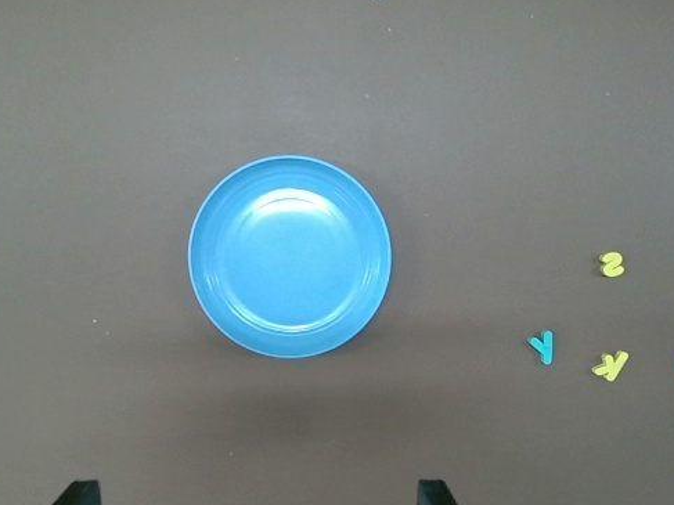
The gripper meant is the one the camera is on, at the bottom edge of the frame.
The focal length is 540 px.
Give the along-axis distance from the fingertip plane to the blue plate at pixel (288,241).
Estimated 382 millimetres.
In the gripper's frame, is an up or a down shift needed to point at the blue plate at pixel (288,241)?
Move the gripper up.
